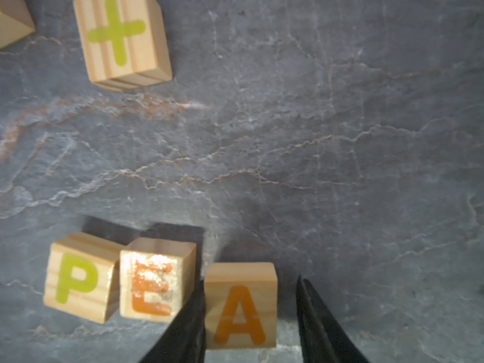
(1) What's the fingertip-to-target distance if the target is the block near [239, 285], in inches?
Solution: 0.8 in
